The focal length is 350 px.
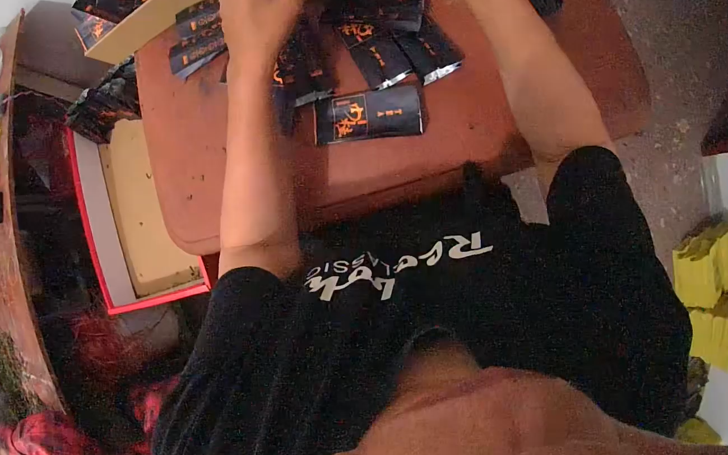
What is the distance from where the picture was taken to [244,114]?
0.299m

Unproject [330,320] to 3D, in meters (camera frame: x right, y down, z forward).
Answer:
(-0.032, 0.095, 0.341)

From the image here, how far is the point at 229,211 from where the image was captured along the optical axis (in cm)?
33.4

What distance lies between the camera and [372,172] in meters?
0.416

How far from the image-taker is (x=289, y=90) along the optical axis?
398mm

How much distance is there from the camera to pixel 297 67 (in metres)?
0.392

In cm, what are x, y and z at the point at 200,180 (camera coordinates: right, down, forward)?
(-23.9, -6.6, 46.5)

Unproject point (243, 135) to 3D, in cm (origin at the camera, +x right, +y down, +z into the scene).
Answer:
(-11.4, -8.8, 30.8)

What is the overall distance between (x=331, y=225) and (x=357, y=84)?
179 mm

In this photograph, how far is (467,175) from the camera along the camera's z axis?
0.390 m

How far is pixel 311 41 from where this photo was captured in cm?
38.5

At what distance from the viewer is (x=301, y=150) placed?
0.423m

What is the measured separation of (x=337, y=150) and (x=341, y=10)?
18.1 cm

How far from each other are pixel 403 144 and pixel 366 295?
0.592 feet

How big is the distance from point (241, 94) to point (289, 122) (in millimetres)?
123

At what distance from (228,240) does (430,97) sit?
0.920 feet

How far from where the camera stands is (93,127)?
66.3cm

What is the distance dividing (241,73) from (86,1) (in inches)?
13.30
